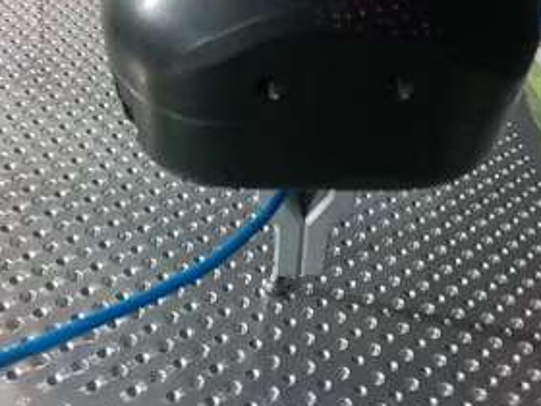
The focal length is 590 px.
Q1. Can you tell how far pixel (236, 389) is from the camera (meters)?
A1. Somewhere near 0.305 meters.

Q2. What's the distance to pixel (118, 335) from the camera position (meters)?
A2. I'd say 0.316 meters.

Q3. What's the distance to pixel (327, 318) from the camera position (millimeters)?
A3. Maybe 356 millimeters.

